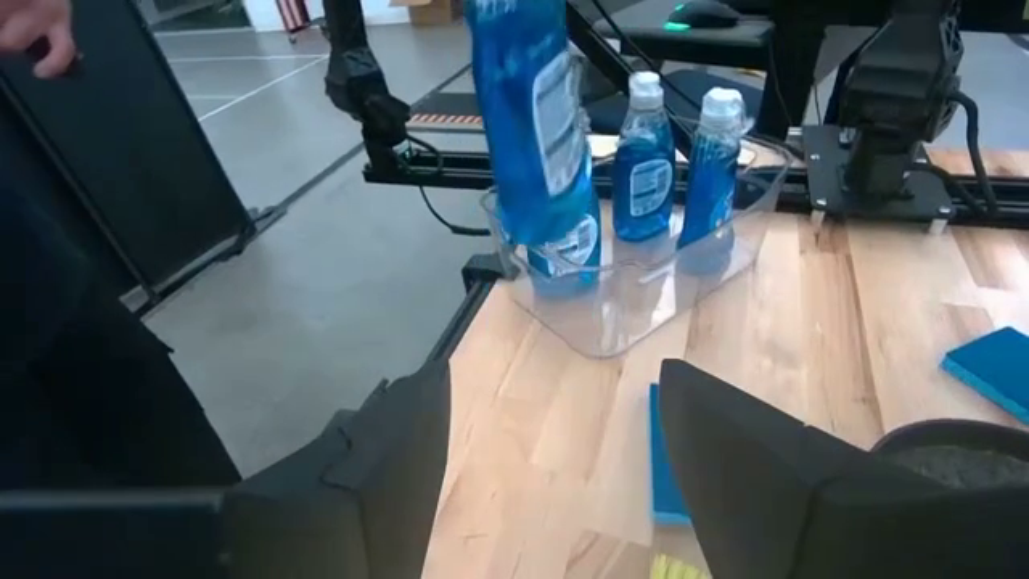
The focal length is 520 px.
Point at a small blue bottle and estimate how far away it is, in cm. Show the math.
Location: (724, 113)
Edges: (703, 271), (721, 89)
Size in pixels = √((721 − 703)² + (271 − 89)²) = 183 px
Real size ≈ 15.5 cm
Depth = focal length × real size / size in pixels = 520 × 15.5 / 183 = 44.0 cm
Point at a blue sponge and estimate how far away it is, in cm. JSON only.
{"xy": [988, 362], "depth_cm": 37.7}
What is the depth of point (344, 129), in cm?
335.3
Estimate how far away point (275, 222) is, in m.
2.50
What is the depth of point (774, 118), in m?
0.93
